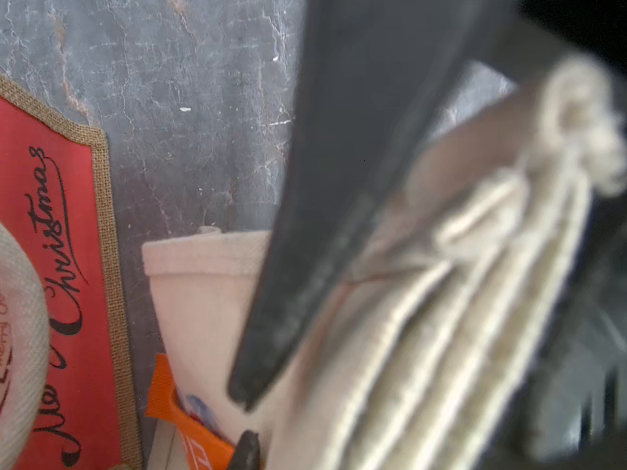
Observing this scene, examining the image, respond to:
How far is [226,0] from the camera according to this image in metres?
0.283

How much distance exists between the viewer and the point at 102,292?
240 mm

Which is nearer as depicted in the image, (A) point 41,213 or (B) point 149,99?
(A) point 41,213

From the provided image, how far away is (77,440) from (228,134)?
228 mm

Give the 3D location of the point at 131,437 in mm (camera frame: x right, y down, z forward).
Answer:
(-136, 141, 233)

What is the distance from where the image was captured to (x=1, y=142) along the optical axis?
178mm

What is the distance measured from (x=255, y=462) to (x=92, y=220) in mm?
236

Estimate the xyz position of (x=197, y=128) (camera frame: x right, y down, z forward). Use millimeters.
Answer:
(-94, -80, 268)

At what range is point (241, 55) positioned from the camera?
0.912ft

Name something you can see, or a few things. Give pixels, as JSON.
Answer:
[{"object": "canvas bag", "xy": [423, 343]}]

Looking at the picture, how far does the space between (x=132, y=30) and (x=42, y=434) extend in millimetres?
283

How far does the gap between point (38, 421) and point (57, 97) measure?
229mm

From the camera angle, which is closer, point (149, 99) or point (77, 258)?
point (77, 258)

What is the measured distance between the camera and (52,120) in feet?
0.734

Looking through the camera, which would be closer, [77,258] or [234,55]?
[77,258]

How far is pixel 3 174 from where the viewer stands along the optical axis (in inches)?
7.01

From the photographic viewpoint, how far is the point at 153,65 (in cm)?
27.2

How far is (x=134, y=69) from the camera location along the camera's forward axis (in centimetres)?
27.0
